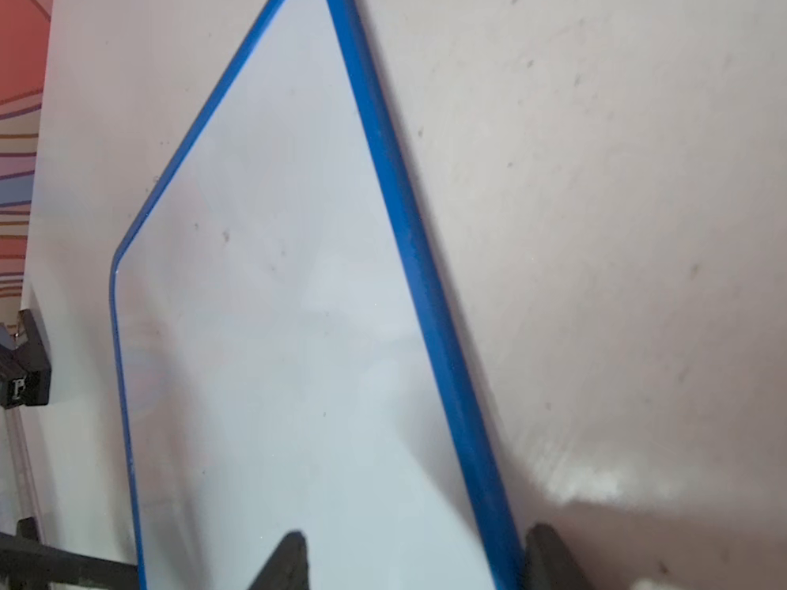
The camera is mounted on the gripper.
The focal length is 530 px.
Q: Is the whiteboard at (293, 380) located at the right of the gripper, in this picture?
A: no
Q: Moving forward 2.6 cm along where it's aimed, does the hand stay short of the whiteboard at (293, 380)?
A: yes
